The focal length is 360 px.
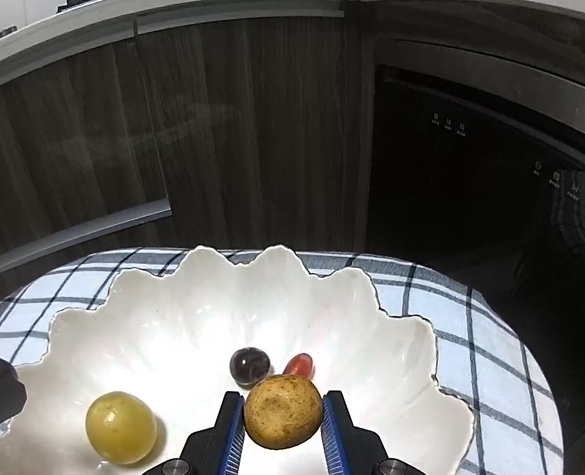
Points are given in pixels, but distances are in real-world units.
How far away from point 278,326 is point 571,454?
44.9 cm

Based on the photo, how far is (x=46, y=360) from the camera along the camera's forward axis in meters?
0.200

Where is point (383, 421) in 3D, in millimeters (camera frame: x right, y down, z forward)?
(57, 109, 188)

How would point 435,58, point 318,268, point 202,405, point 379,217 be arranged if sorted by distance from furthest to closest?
point 379,217 → point 435,58 → point 318,268 → point 202,405

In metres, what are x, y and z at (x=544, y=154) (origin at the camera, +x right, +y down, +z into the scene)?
(0.286, -0.111, 0.327)

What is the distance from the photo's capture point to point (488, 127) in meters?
0.402

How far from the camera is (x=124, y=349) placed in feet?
0.798

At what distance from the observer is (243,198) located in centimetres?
69.6

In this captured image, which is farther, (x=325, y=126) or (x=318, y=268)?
(x=325, y=126)

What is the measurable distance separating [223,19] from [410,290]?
0.510 m

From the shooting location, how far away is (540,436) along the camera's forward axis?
0.598 ft

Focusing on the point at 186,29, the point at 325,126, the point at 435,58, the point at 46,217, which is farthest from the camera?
the point at 325,126

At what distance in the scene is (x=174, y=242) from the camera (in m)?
0.689

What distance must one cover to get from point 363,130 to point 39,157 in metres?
0.611

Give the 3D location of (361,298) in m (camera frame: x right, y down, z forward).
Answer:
(0.047, 0.040, 0.233)

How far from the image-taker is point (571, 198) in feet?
0.994

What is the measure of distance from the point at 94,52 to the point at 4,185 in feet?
0.924

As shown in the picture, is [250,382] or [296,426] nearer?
[296,426]

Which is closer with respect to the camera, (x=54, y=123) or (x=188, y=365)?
(x=188, y=365)

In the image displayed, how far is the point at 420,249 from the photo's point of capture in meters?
0.623

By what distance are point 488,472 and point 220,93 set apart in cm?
62.5

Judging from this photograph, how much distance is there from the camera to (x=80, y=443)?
18.4 centimetres

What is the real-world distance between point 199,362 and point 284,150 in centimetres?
50.1
